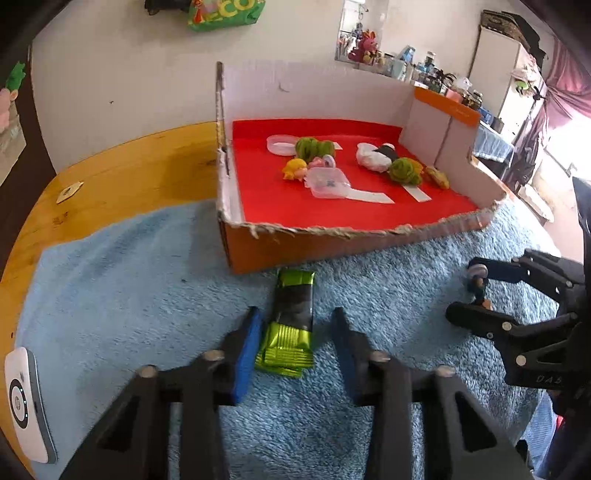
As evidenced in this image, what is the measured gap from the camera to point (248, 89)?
0.678 ft

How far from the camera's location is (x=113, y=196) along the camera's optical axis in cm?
19.0

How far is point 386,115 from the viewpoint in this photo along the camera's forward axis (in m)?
0.27

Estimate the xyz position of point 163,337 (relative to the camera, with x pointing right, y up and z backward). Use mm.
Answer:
(-76, -47, -108)

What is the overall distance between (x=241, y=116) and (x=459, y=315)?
0.29m

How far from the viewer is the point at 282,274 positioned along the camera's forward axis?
13.5 cm

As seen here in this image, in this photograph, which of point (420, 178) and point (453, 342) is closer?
point (453, 342)

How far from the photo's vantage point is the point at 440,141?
9.19 inches

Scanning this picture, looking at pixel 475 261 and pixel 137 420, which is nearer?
pixel 137 420

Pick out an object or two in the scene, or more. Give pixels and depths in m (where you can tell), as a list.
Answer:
- clear plastic tub [327,183]
- red-floored cardboard box [369,236]: 0.110 m
- wooden table [122,174]: 0.219 m
- blue towel [129,295]: 0.120 m

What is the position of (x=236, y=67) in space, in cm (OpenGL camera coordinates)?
(-6.6, 21.1, -18.1)

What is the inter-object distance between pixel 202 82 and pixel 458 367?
4.286 feet

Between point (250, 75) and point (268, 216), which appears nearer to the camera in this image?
point (268, 216)

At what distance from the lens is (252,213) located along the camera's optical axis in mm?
169

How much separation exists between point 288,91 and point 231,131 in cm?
8.6

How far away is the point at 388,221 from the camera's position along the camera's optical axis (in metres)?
0.17

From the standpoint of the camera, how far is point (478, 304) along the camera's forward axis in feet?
0.40

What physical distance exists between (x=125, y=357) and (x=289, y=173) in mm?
191
